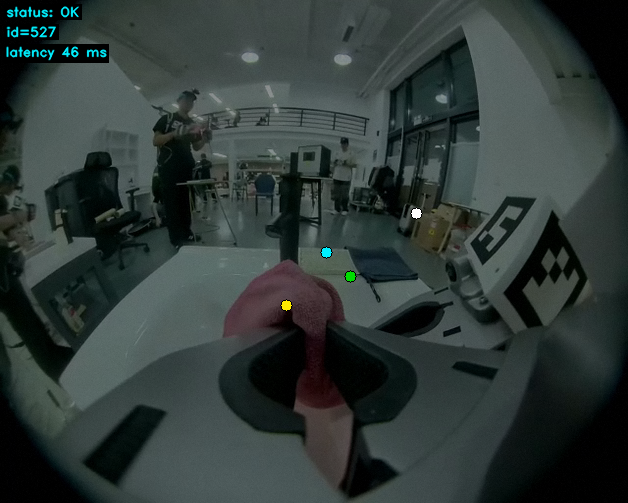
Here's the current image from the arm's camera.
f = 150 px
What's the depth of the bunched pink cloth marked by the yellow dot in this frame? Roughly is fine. 10 cm
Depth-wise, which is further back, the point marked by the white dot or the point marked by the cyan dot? The point marked by the white dot
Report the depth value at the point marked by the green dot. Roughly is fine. 31 cm
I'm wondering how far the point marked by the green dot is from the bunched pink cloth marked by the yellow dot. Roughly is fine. 23 cm
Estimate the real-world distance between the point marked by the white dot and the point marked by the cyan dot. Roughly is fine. 257 cm
